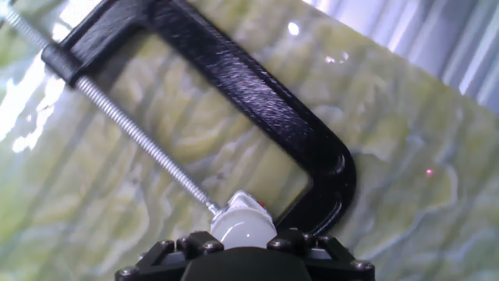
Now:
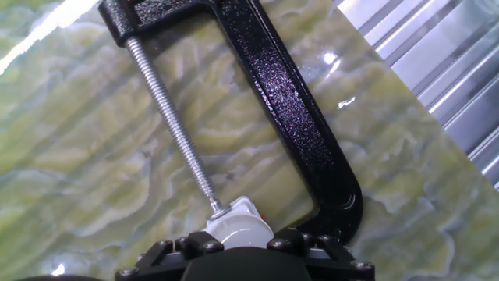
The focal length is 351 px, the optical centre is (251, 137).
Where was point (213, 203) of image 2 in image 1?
[210, 206]
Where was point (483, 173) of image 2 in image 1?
[462, 92]
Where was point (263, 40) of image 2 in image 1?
[206, 36]
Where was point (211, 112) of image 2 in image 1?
[181, 121]
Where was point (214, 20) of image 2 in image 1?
[154, 34]
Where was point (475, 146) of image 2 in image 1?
[446, 69]
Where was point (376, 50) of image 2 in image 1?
[318, 7]
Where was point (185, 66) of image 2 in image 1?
[142, 87]
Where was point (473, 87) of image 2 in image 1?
[423, 10]
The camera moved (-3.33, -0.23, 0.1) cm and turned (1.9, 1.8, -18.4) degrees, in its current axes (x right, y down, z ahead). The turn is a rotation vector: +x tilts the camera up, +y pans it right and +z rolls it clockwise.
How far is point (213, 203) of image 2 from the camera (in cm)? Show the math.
Same point in image 1: (210, 206)
Lens distortion: small
Corrected for the turn = (210, 206) rotated by (-1.9, -1.8, 18.4) degrees = (177, 200)
Disparity in x = 177 - 213 = -36 px
Pixels from centre = 177 - 251 = -74 px
Depth = (focal length · move right - pixels from centre · move ahead) / disparity = (351 · (-3.33) - (-74) · 0.1) / (-36) = (-1168.83 - (-7.4)) / (-36) = -1161.43 / (-36) = 32.3 cm
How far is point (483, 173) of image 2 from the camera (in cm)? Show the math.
Same point in image 1: (462, 92)
Lens distortion: small
Corrected for the turn = (462, 92) rotated by (-1.9, -1.8, 18.4) degrees = (449, 170)
Disparity in x = 449 - 483 = -34 px
Pixels from centre = 449 - 251 = 198 px
Depth = (focal length · move right - pixels from centre · move ahead) / disparity = (351 · (-3.33) - 198 · 0.1) / (-34) = (-1168.83 - 19.8) / (-34) = -1188.63 / (-34) = 35.0 cm
